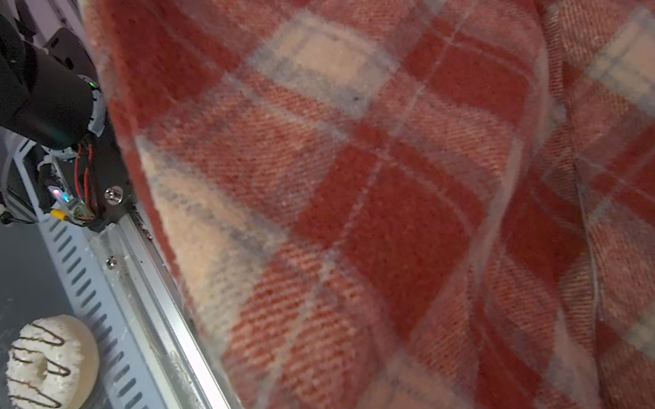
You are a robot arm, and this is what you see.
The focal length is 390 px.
The point at column 10, row 91 is at a depth of 24.7 centimeters.
The Euclidean distance from the point at column 10, row 91 to the point at column 587, row 105 measures 33.9 centimeters.
Comparing the point at column 603, row 231 and the point at column 72, row 30, the smaller distance from the camera belongs to the point at column 603, row 231.
The nearer to the camera, of the point at column 587, row 105 and the point at column 57, row 374, is the point at column 587, row 105.
The point at column 610, row 200 has a depth from the camera of 19.6 centimeters.
Looking through the camera, the point at column 636, row 257 is about 18.5 centimeters away.
